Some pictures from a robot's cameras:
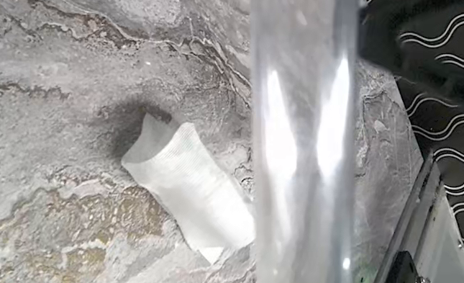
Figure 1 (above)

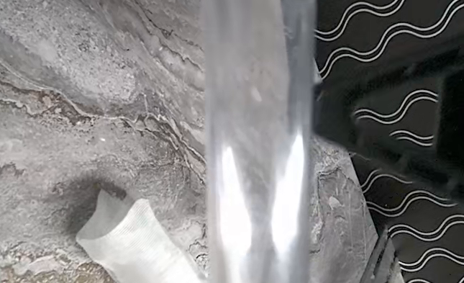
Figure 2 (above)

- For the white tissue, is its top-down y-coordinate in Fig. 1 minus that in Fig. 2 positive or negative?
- negative
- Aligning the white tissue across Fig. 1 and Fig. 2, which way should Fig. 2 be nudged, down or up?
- up
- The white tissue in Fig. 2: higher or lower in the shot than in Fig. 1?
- lower
